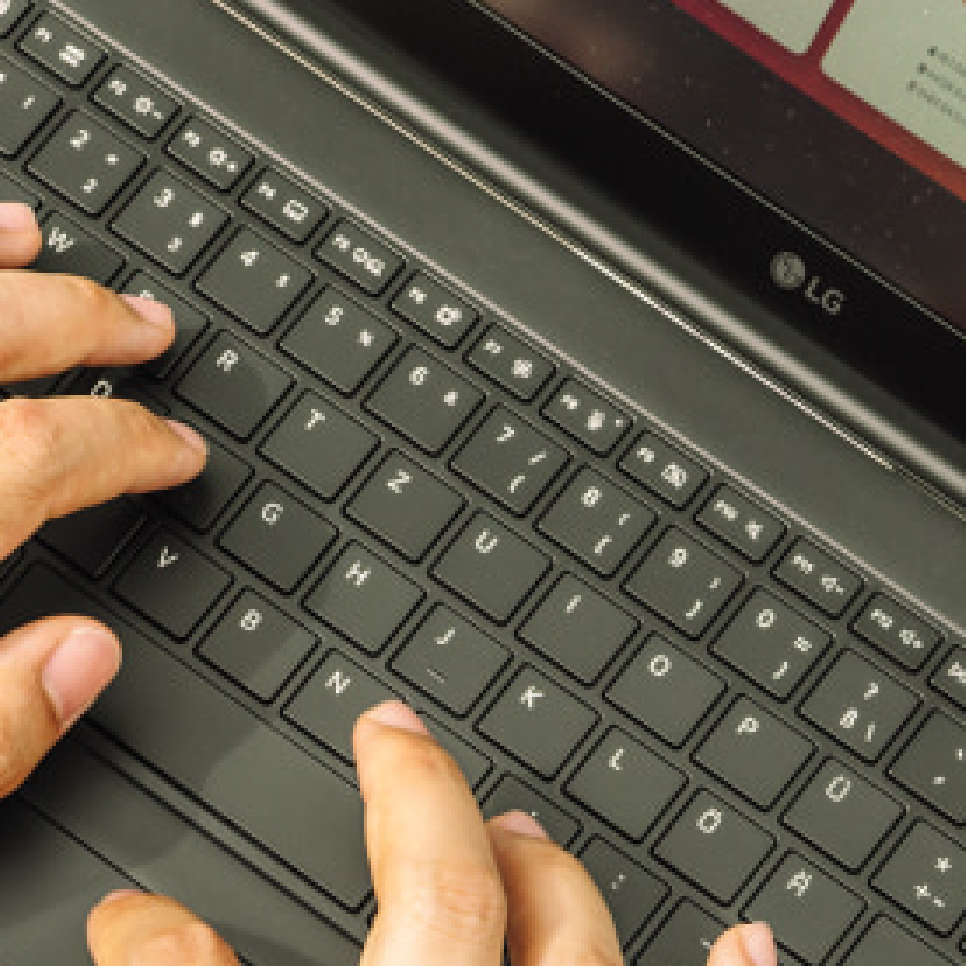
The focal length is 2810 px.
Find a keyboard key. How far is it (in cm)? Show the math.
Position in the image: (215, 747)
Edge pixels: (19, 582), (365, 873)
Span in pixels = √((365 − 19)² + (873 − 582)²) = 452 px
True span ≈ 8.1 cm
Distance from the camera = focal length × true span ÷ span in pixels = 2810 × 8.1 ÷ 452 = 50.4 cm
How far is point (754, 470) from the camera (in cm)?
52.7
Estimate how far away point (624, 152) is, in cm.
53.4
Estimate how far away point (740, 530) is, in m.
0.52
